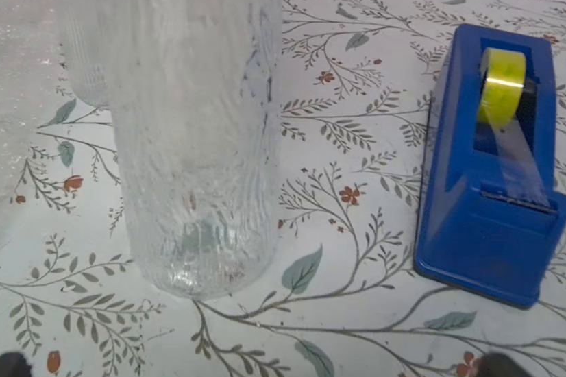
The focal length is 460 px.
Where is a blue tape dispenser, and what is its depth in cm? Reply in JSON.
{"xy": [495, 212], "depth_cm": 21.0}
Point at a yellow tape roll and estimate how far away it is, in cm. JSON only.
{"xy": [500, 62], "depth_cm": 25.6}
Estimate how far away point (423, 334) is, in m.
0.229
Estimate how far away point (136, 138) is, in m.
0.179
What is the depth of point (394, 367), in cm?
21.7
